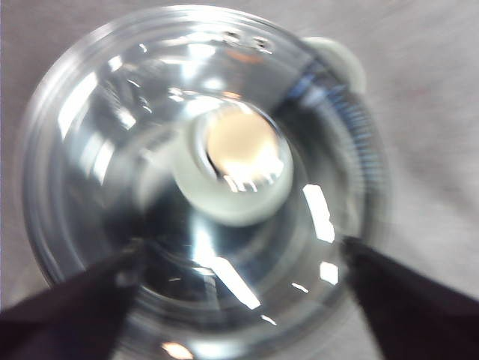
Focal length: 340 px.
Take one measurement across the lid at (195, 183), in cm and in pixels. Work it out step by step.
Physical size ~ 23.7 cm
Endpoints: (22, 183), (382, 183)
Apparent size = 382 - 22 = 360 px
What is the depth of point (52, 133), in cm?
22.2
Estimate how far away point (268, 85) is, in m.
0.278
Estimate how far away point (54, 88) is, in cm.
21.9
